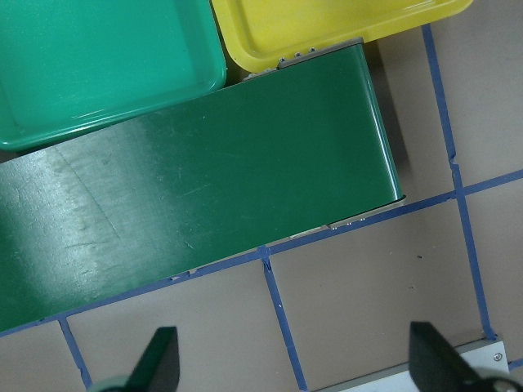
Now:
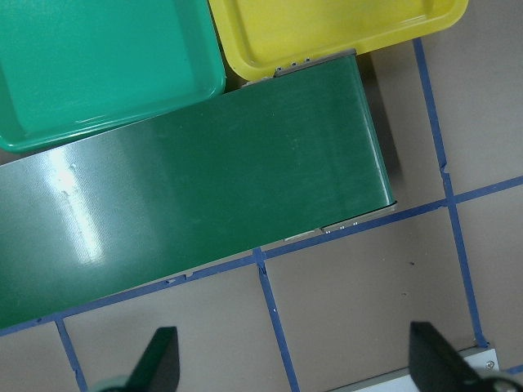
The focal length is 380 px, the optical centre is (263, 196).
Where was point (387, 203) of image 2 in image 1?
[395, 198]
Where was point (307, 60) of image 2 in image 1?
[312, 49]
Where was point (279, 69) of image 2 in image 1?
[283, 60]
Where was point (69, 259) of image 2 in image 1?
[70, 260]
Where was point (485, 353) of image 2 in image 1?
[492, 345]
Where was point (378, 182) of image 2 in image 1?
[387, 176]
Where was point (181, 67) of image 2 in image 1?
[181, 58]
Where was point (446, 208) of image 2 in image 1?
[455, 200]
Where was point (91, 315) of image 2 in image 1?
[94, 314]
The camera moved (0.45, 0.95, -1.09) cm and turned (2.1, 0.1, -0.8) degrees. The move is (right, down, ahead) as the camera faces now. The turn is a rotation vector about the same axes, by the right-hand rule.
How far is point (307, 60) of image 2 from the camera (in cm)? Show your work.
In image 1: (312, 49)
Lens distortion: small
Corrected for the turn = (312, 49) rotated by (-2.1, -0.1, 0.8) degrees = (313, 66)
Shift in x = 313 - 307 = 6 px, too small to triangulate
Depth ≈ 36.3 cm
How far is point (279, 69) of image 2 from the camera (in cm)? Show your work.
In image 1: (283, 60)
Lens distortion: small
Corrected for the turn = (283, 60) rotated by (-2.1, -0.1, 0.8) degrees = (284, 76)
Shift in y = 76 - 69 = 7 px, too small to triangulate
Depth ≈ 36.1 cm
